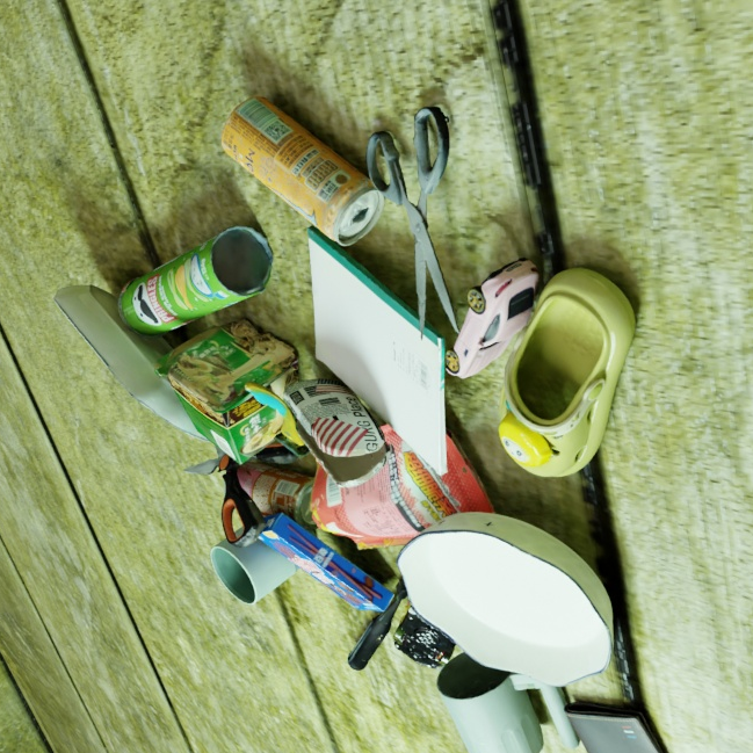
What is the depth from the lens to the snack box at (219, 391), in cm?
112.1
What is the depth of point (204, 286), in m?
1.077
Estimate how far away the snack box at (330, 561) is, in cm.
118.6
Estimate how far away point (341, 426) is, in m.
0.967
